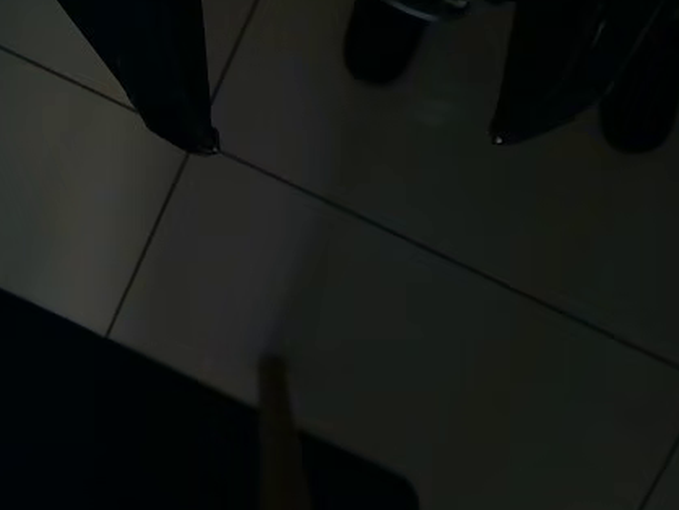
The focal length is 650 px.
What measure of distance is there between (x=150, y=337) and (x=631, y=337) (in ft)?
1.683

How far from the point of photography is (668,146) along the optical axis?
2.167 ft

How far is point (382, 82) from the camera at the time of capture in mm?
648

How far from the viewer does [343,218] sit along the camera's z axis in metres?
0.673

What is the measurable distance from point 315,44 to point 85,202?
297 mm

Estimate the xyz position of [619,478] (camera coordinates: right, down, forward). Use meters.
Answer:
(0.303, 0.241, 0.720)

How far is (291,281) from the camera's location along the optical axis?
68.3 cm

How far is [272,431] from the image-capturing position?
1.843 feet

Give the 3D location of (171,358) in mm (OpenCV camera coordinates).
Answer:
(-183, 112, 694)

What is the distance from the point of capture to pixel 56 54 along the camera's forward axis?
652mm

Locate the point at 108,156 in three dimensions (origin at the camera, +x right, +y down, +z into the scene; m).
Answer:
(-0.247, -0.105, 0.666)

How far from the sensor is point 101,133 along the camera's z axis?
0.663 m

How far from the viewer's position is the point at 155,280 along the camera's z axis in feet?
2.235

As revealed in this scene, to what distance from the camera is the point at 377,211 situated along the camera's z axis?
0.672 metres

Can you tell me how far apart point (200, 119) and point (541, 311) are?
25.48 inches

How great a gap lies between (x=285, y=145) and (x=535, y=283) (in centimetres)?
29.9

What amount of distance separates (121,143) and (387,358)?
14.36 inches

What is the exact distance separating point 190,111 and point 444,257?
1.993ft
